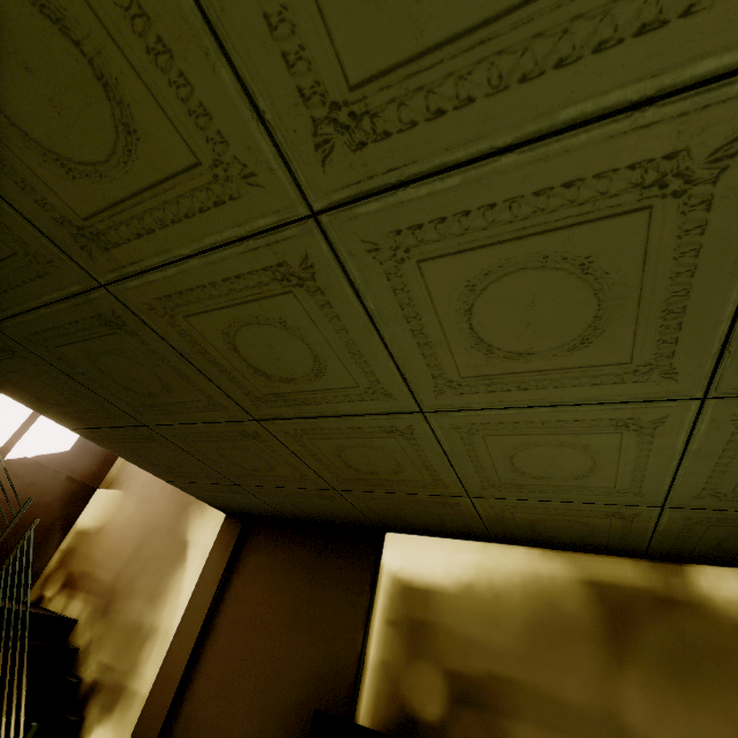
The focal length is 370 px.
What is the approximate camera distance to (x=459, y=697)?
2.53 meters

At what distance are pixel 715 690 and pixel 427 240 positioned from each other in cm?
305

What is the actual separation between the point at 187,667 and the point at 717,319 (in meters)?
4.56

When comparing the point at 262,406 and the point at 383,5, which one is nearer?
the point at 383,5

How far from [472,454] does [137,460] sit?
2961 mm

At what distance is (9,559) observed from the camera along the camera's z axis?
3898mm

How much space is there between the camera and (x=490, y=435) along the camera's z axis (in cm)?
173

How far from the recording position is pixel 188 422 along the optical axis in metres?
2.36

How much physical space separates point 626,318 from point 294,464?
2103mm

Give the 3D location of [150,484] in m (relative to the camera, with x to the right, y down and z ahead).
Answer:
(-3.12, 1.65, 5.27)

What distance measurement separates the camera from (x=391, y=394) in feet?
5.36

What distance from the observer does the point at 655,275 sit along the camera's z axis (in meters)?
0.95

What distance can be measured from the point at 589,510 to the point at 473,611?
1.31 m

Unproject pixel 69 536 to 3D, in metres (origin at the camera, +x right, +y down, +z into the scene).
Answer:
(-4.26, 2.39, 5.26)

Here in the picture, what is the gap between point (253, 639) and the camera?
333 centimetres

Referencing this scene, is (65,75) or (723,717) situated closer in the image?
(65,75)

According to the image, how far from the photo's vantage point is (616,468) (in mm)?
1728

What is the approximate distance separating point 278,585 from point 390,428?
264cm

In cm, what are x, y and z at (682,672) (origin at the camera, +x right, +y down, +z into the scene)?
(186, 181, 220)

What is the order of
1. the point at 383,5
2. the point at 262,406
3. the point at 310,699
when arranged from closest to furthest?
the point at 383,5 → the point at 262,406 → the point at 310,699

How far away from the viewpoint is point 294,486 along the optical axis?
2932 mm

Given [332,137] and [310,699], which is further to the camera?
[310,699]

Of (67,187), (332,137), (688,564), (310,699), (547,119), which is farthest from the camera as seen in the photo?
(310,699)
